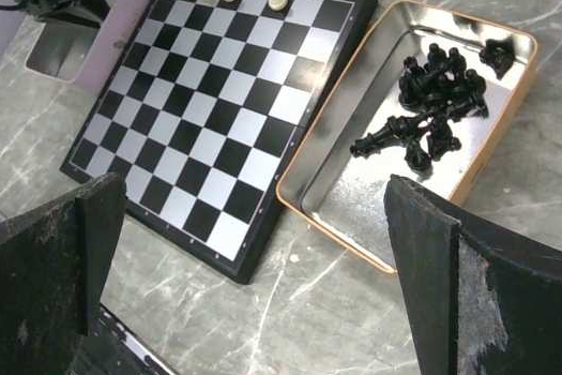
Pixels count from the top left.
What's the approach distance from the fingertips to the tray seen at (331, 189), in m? 0.133 m
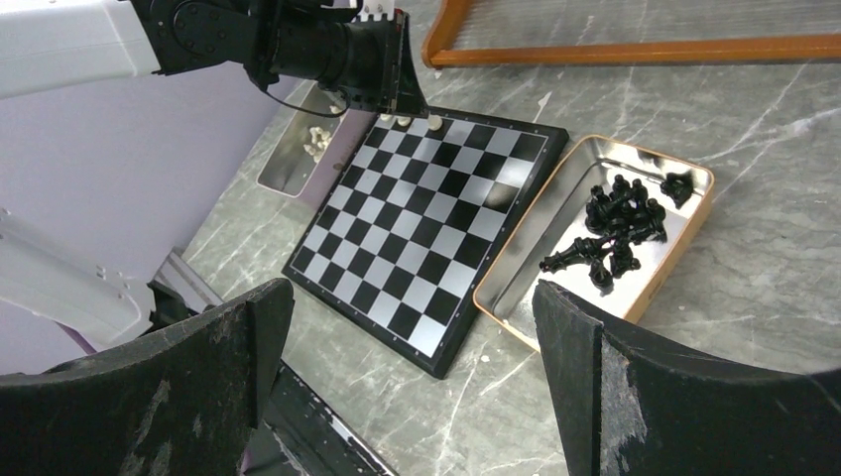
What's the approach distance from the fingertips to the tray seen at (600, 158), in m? 0.248 m
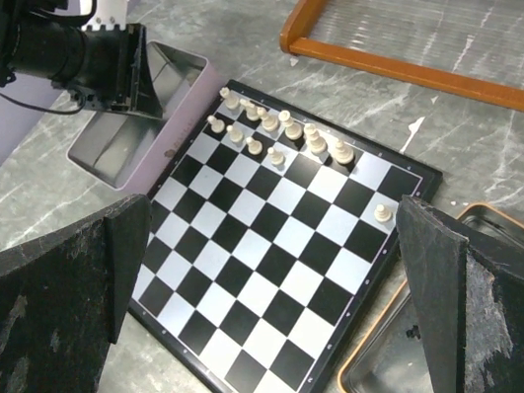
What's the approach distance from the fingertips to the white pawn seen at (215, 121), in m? 0.271 m
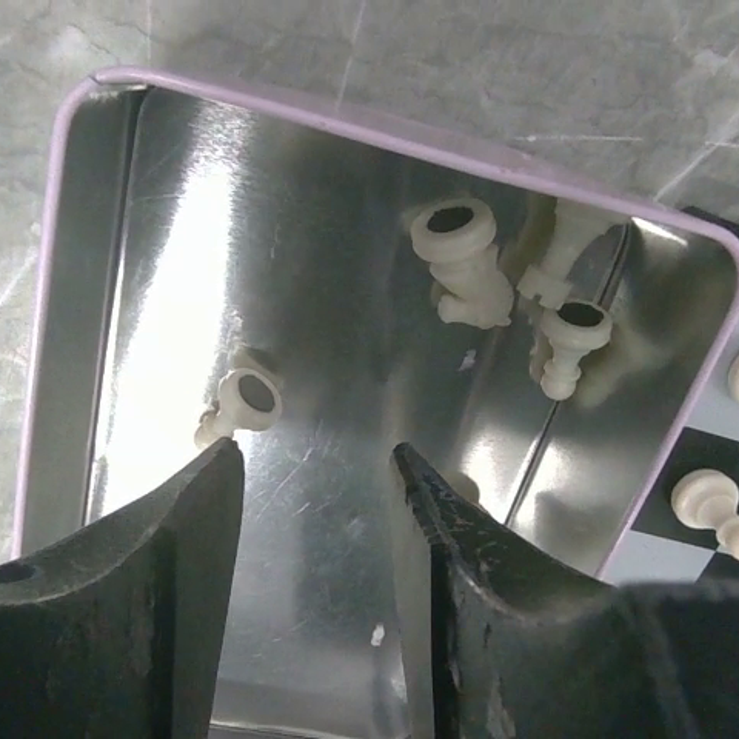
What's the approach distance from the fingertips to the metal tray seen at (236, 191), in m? 0.043 m
